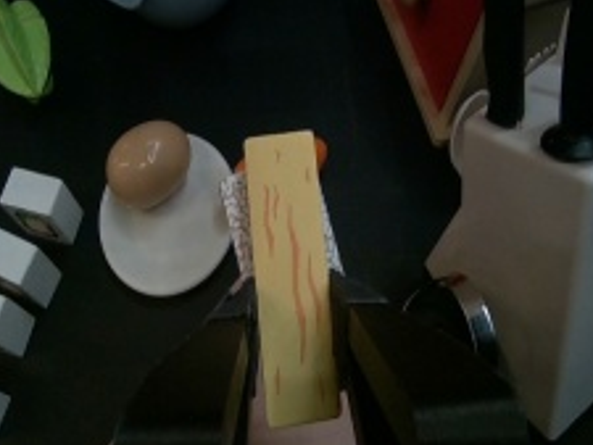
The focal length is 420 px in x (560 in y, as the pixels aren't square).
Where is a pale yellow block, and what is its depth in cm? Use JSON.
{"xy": [288, 267], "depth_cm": 13.1}
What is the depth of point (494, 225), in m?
0.221
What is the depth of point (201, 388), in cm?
8.2
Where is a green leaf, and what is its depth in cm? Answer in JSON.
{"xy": [17, 46], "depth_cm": 31.2}
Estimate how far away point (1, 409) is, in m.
0.260
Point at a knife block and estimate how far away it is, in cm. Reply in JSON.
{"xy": [557, 204], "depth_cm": 18.5}
